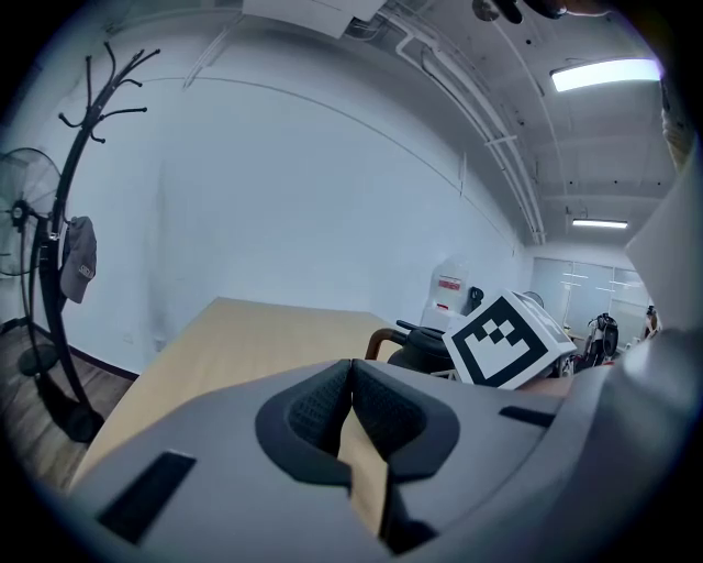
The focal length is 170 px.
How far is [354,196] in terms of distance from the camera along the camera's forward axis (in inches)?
45.70

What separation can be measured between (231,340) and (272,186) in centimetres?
90.8

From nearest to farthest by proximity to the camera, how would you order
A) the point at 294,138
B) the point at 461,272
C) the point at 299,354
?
the point at 299,354
the point at 294,138
the point at 461,272

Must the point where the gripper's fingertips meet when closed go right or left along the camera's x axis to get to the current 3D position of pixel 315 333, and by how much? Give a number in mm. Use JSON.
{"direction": "left", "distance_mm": 181}

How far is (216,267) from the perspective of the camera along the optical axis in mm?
831

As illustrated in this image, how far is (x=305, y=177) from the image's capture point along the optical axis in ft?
3.26

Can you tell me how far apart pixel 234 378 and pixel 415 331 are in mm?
450

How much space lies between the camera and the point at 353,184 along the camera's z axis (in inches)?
45.13

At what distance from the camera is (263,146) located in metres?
0.84

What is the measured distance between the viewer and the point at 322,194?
3.474 feet

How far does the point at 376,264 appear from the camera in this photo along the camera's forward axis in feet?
4.32

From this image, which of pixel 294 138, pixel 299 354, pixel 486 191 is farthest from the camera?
pixel 486 191

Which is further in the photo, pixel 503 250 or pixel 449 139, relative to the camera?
pixel 503 250

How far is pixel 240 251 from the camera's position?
88.2 cm

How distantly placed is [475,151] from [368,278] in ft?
9.21

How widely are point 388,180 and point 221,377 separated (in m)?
1.57

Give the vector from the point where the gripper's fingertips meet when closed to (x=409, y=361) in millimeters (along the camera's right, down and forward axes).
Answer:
(92, 95, 166)

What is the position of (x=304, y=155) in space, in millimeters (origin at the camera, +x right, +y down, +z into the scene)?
(-333, -843, 964)

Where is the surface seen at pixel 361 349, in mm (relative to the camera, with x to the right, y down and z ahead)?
(36, 300, 682)

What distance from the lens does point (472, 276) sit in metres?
2.08

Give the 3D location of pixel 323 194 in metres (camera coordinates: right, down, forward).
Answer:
(-0.206, -0.582, 1.063)

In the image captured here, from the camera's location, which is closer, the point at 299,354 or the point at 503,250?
the point at 299,354

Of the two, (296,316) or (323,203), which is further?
(323,203)

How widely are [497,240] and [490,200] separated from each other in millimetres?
713

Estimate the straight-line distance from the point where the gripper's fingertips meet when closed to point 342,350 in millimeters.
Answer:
578

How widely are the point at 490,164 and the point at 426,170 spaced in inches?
85.02

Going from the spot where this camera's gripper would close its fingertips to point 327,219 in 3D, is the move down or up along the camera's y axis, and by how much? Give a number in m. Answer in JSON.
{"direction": "up", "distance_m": 0.463}
